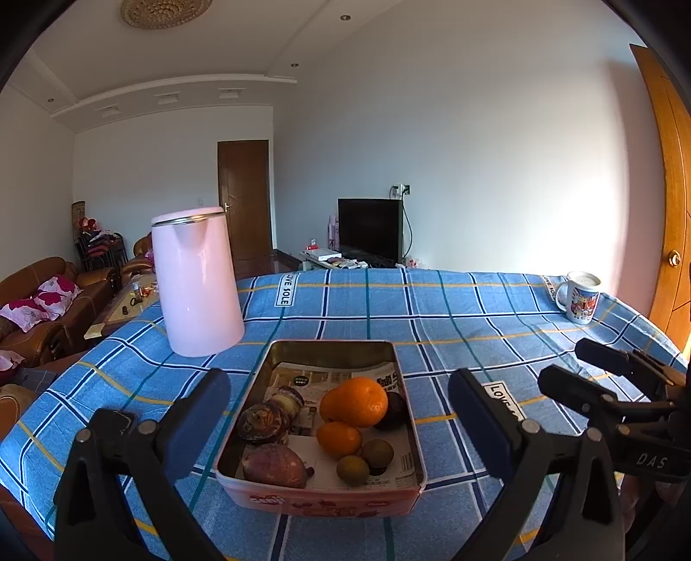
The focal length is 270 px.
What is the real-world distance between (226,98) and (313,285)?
419.9 cm

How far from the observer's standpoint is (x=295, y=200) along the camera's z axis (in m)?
3.461

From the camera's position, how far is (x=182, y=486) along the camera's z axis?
0.153 metres

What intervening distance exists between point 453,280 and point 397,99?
1.775 m

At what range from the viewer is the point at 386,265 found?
182.9 cm

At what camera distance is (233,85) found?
2594 millimetres

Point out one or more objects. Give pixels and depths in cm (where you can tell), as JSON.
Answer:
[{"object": "printed mug", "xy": [581, 298]}, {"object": "pink kettle", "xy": [197, 281], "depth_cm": 33.1}, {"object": "pink metal tin", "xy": [322, 501], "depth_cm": 13.6}]

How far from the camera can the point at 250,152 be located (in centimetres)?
378.2

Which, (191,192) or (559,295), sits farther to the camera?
(191,192)

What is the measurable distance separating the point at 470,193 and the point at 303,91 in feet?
9.088

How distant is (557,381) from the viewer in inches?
4.05

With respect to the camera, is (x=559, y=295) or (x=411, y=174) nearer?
(x=559, y=295)

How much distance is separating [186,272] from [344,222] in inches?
78.80

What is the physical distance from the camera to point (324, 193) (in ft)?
9.009

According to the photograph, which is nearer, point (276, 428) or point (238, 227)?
point (276, 428)

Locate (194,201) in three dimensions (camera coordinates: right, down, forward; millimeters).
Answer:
(-2229, -1459, 3493)

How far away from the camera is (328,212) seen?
2.750 meters

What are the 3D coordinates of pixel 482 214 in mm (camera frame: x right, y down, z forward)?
(816, -459, 1283)
